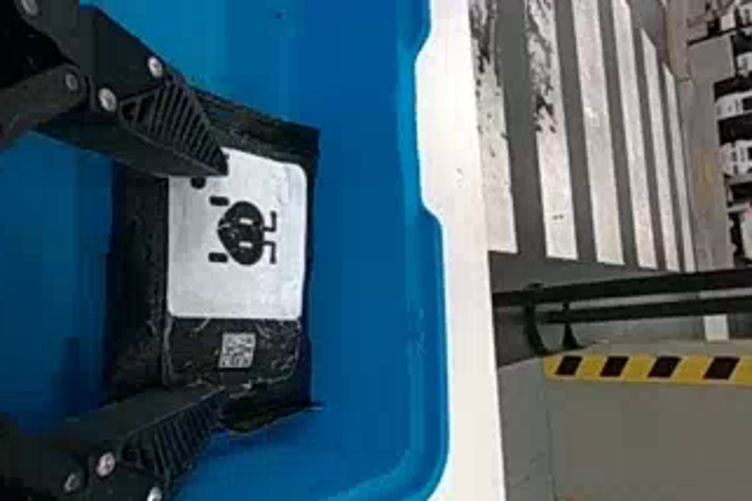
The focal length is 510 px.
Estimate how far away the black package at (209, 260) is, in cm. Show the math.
Physical size: about 7.3 cm
Endpoints: (111, 258), (310, 263)
Size in pixels = sqrt((310 - 111)^2 + (263 - 258)^2) = 199 px
Depth = focal length * physical size / size in pixels = 510 * 7.3 / 199 = 18.7 cm
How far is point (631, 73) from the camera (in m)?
3.793
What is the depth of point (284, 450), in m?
0.211
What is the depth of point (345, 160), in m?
0.229
